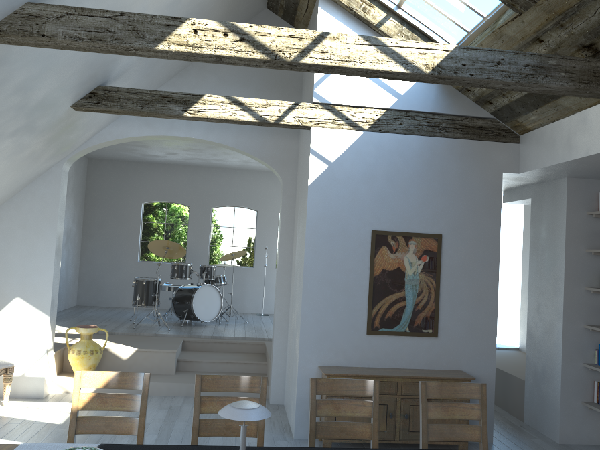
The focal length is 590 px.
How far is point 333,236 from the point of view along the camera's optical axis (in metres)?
5.95

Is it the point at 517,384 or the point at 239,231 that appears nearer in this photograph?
the point at 517,384

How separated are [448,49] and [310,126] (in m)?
2.15

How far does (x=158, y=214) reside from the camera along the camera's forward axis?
1221cm

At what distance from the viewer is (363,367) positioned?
589cm

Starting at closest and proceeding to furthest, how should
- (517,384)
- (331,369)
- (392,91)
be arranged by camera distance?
(331,369), (392,91), (517,384)

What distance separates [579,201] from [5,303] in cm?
644

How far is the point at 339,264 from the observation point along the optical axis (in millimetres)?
5951

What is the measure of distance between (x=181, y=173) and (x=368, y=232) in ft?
23.0

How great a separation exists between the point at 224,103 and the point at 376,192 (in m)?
1.76

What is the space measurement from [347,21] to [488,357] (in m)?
3.73

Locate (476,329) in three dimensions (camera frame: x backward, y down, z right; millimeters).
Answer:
(-6072, 1073, 1809)

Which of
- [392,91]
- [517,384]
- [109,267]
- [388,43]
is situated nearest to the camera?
[388,43]

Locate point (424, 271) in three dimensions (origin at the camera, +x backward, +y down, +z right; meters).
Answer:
(-6.03, 0.47, 1.27)

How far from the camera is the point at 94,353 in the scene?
7220 millimetres

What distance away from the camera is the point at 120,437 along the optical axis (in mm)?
5616

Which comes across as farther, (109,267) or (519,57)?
(109,267)

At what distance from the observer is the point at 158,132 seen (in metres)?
7.07

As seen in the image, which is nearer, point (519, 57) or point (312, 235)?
point (519, 57)

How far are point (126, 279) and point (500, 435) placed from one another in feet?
26.5

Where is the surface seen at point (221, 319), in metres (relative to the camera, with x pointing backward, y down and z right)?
(-10.84, 1.72, -1.42)

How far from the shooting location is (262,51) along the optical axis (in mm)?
3966

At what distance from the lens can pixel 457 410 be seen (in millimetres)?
4013
